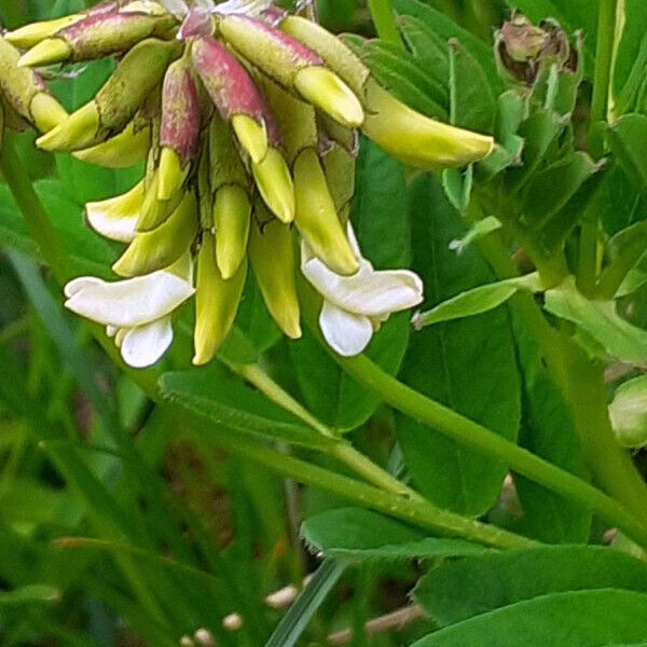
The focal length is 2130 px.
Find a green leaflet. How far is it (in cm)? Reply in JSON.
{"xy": [455, 366], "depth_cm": 23.6}
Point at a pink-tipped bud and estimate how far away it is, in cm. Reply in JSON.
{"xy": [98, 37], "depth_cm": 17.3}
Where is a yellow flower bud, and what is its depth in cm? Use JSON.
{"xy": [114, 98], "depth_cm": 17.3}
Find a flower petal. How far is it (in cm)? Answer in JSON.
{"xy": [129, 299], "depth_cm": 18.5}
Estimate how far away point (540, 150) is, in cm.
19.5
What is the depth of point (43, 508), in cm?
31.4
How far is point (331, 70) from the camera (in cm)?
17.2
